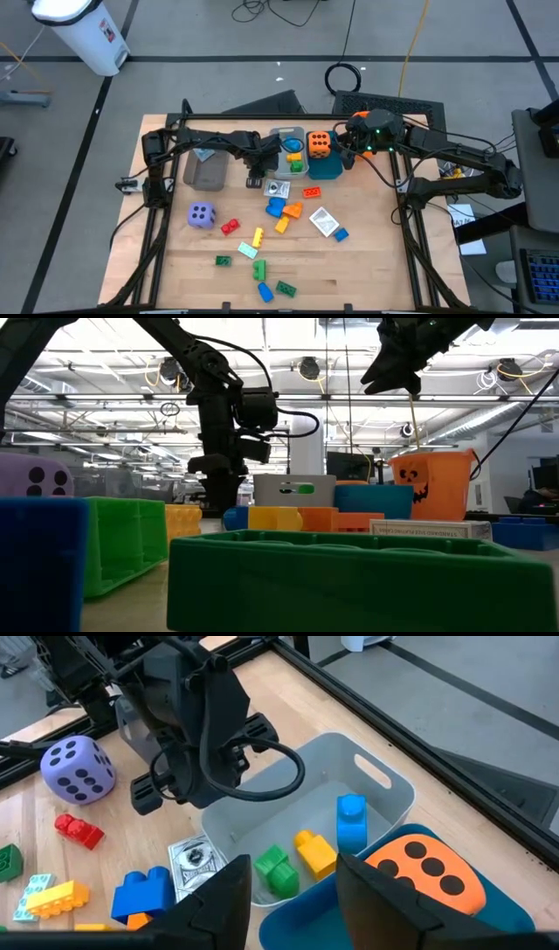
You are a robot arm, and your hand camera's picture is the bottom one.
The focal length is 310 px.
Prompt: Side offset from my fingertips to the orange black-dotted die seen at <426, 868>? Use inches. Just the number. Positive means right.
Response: 4.8

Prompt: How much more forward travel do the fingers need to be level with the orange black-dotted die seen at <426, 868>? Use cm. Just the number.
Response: 12.5

